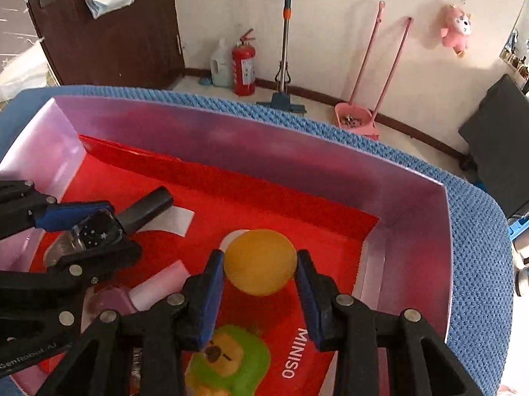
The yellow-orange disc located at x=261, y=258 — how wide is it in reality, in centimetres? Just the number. 3.6
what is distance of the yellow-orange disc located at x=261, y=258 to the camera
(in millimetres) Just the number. 113
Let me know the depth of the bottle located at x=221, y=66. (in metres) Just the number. 1.157
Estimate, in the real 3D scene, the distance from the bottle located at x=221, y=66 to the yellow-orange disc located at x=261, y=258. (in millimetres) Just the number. 1316
